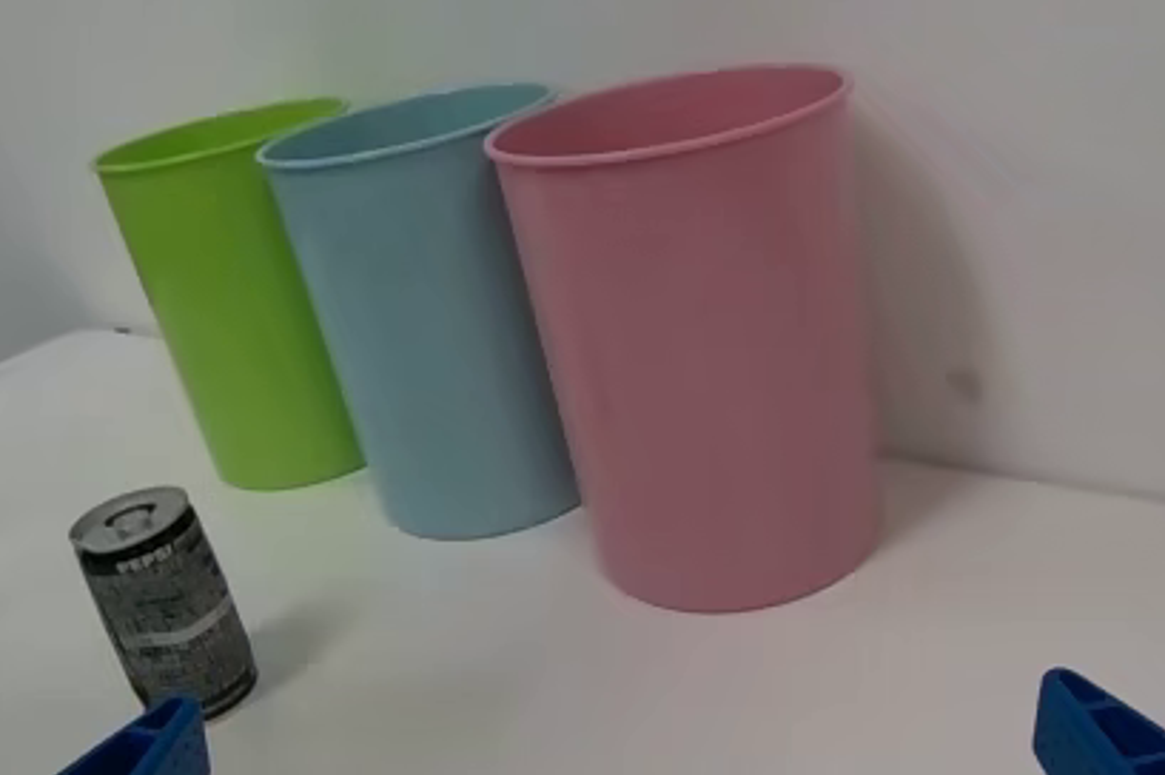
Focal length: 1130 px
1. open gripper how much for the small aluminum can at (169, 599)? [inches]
2.3 inches
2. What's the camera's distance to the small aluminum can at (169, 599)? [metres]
0.495 metres
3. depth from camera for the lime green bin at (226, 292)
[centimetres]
67.1 centimetres
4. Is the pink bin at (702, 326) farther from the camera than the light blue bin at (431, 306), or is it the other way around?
the light blue bin
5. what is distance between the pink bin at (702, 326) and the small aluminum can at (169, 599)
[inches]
10.4 inches
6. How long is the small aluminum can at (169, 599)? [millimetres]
111 millimetres
